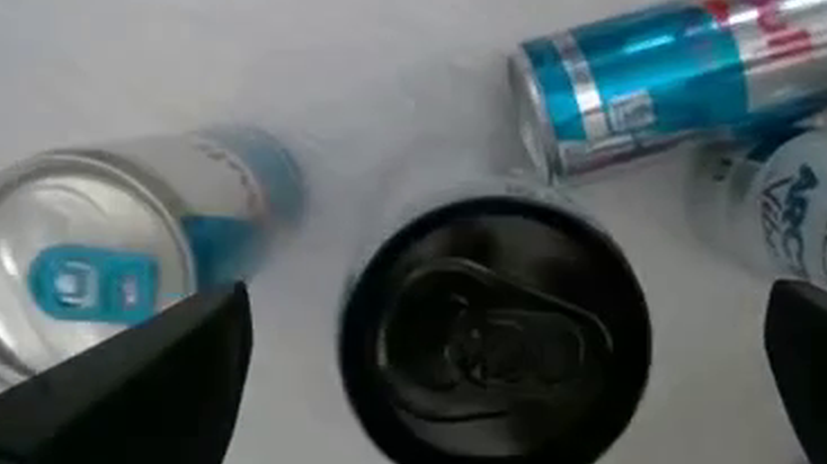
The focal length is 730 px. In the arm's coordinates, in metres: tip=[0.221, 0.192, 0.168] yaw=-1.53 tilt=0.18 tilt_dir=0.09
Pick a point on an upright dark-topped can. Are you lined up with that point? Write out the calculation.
Upright dark-topped can: at (501, 336)
Spot straight below the gripper: (509, 281)
Error right in the picture ≈ -0.001 m
Error up in the picture ≈ -0.010 m
Picture right, in the arm's axes = (cos(yaw), sin(yaw)) = (cos(-1.53), sin(-1.53)) = (0.041, -0.999)
Picture up, in the arm's axes = (-sin(yaw), cos(yaw)) = (0.999, 0.041)
Move = error right × picture right + error up × picture up = -0.001 × (0.041, -0.999) + (-0.010) × (0.999, 0.041) = (-0.010, 0.001) m
New position = tip + move = (0.221, 0.192) + (-0.010, 0.001) = (0.211, 0.193) m
Distance to move = √((-0.010)² + 0.001²) = 0.010 m
Lined up (within 0.02 m)? 0.010 < 0.02, so yes
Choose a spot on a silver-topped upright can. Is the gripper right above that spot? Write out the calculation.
Silver-topped upright can: at (68, 275)
Spot straight below the gripper: (509, 281)
Error right in the picture ≈ -0.088 m
Error up in the picture ≈ -0.005 m
Picture right, in the arm's axes = (cos(yaw), sin(yaw)) = (cos(-1.53), sin(-1.53)) = (0.041, -0.999)
Picture up, in the arm's axes = (-sin(yaw), cos(yaw)) = (0.999, 0.041)
Move = error right × picture right + error up × picture up = -0.088 × (0.041, -0.999) + (-0.005) × (0.999, 0.041) = (-0.009, 0.088) m
New position = tip + move = (0.221, 0.192) + (-0.009, 0.088) = (0.212, 0.280) m
Distance to move = √((-0.009)² + 0.088²) = 0.088 m
Lined up (within 0.02 m)? 0.088 ≥ 0.02, so no
